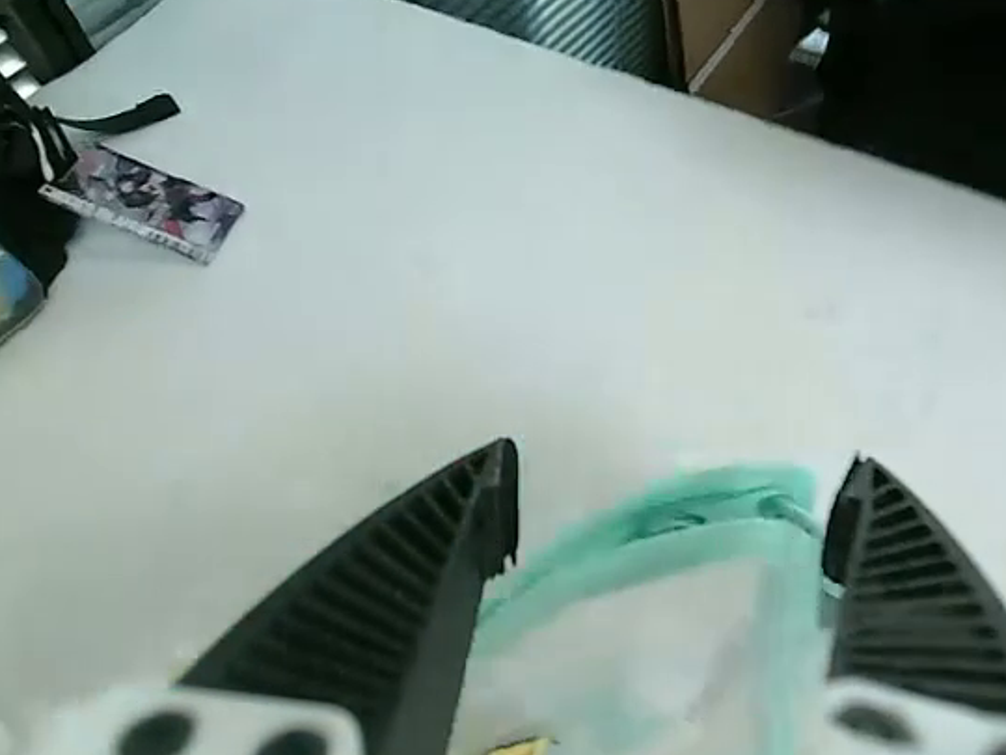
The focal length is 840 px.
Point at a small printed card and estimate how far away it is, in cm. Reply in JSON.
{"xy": [110, 189], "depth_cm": 50.0}
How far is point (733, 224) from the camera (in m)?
0.480
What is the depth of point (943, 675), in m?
0.083
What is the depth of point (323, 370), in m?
0.445
